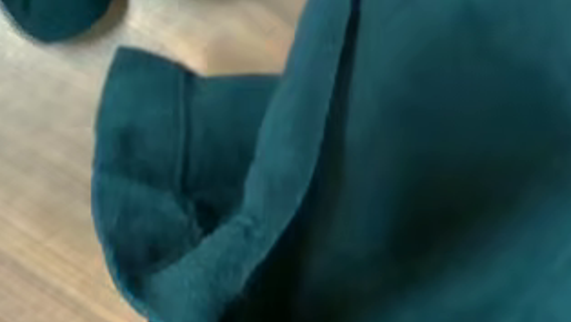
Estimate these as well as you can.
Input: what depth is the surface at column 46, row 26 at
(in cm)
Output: About 25 centimetres.
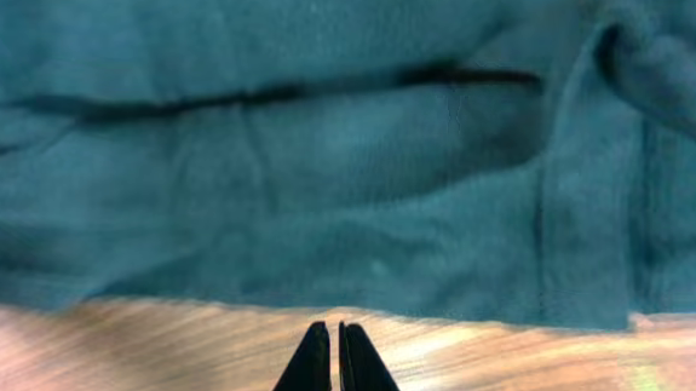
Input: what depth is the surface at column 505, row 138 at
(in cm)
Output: About 13 centimetres.
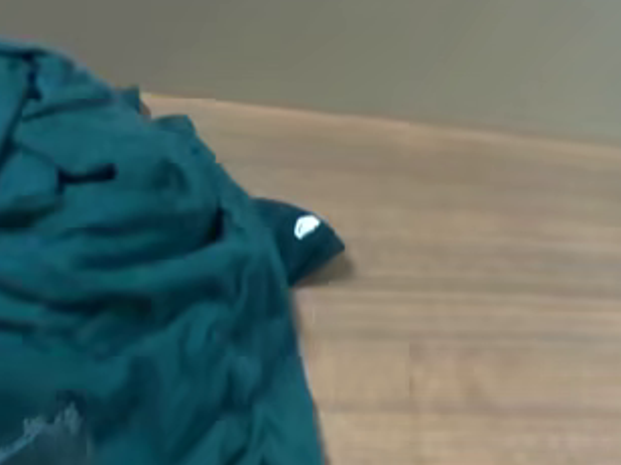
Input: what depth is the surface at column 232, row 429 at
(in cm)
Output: About 31 centimetres.
